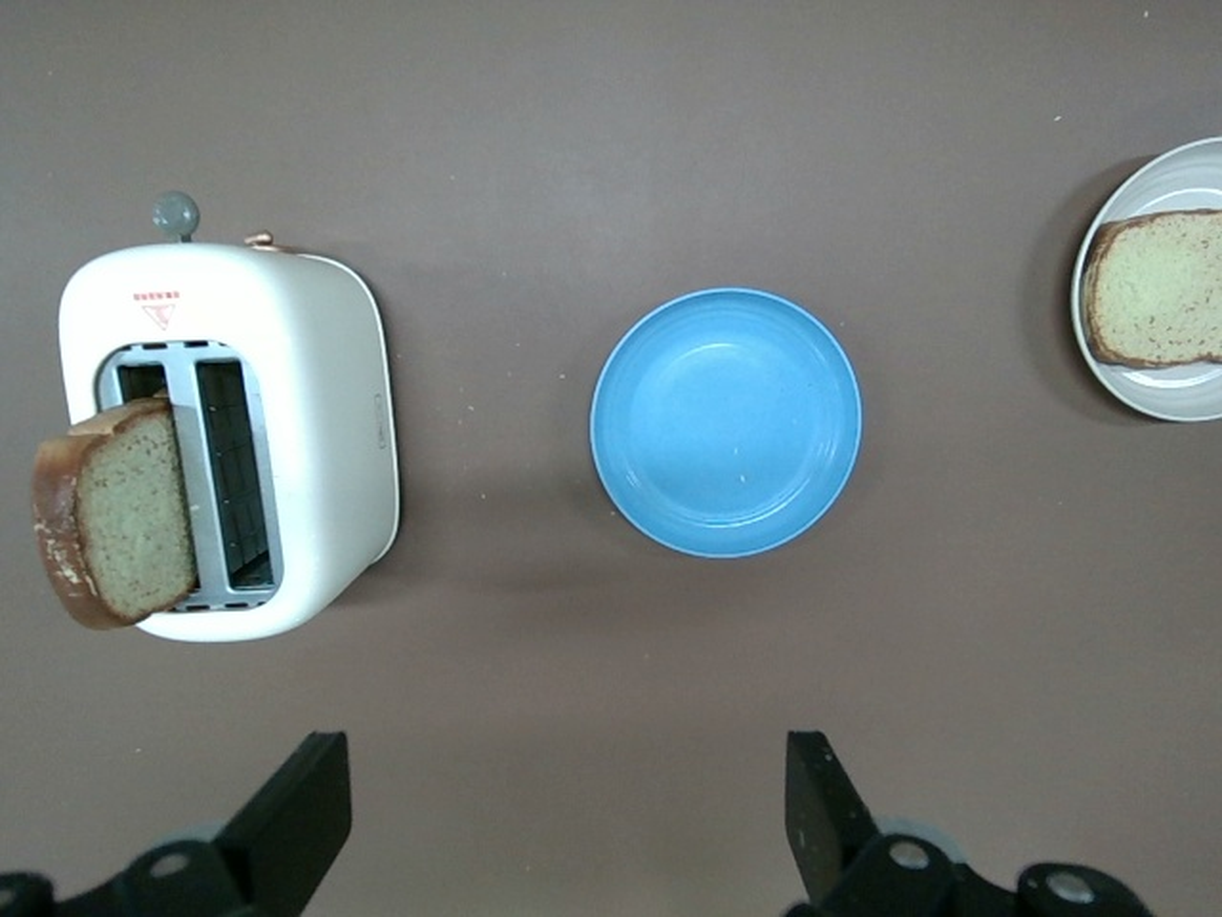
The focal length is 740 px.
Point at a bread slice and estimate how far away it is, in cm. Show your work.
Pixel: (111, 524)
Edges: (94, 416), (129, 624)
Size in pixels = sqrt((129 - 94)^2 + (624 - 416)^2) = 211 px
Physical size ≈ 10.4 cm
Depth = focal length * physical size / size in pixels = 740 * 10.4 / 211 = 36.5 cm
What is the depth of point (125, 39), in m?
0.503
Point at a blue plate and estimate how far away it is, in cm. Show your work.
Pixel: (728, 402)
Edges: (590, 423), (860, 423)
Size in pixels = 860 - 590 = 270 px
Physical size ≈ 19.8 cm
Depth = focal length * physical size / size in pixels = 740 * 19.8 / 270 = 54.3 cm
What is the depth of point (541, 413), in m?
0.560
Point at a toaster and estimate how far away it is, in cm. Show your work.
Pixel: (260, 339)
Edges: (206, 245), (266, 634)
Size in pixels = sqrt((266 - 206)^2 + (634 - 245)^2) = 394 px
Physical size ≈ 21.5 cm
Depth = focal length * physical size / size in pixels = 740 * 21.5 / 394 = 40.4 cm
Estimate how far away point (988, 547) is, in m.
0.588
